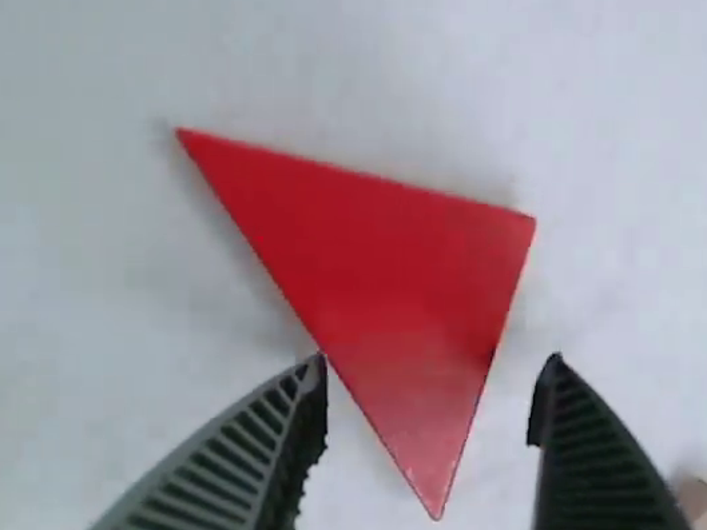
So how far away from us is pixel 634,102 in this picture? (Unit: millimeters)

I'd estimate 135 millimeters.

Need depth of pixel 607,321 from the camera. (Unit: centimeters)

Roughly 14.9 centimeters.

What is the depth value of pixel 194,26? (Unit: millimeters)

119 millimeters or so.

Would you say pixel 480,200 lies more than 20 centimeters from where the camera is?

No.

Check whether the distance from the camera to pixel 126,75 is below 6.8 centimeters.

No.

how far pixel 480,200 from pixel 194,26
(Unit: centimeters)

7.0 centimeters or so.

